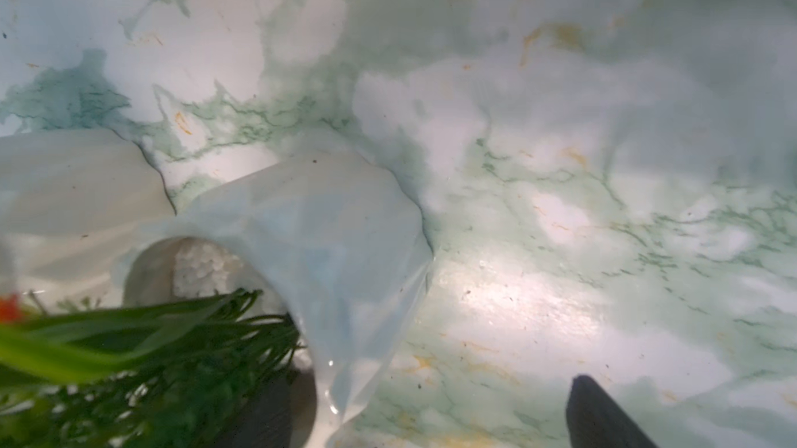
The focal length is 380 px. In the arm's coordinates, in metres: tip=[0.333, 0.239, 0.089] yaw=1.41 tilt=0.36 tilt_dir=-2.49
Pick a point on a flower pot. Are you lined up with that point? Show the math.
Flower pot: pixel (342, 291)
Where the gripper would land: (468, 262)
Offset right in the picture: about -0.030 m
Offset up in the picture: about 0.013 m (measured in the arm's xy plane; from this camera angle, the point appears below the landing spot)
Picture right, in the arm's axes = (cos(yaw), sin(yaw)) = (cos(1.41), sin(1.41)) = (0.160, 0.987)
Picture up, in the arm's axes = (-sin(yaw), cos(yaw)) = (-0.987, 0.160)
Move = offset right * picture right + offset up * picture up = -0.030 * (0.160, 0.987) + 0.013 * (-0.987, 0.160) = (-0.018, -0.028) m
Target = tip + move = (0.333, 0.239) + (-0.018, -0.028) = (0.315, 0.211) m
Length of the move = sqrt((-0.018)^2 + (-0.028)^2) = 0.033 m
Lined up (within 0.02 m)? 0.033 >= 0.02, so no
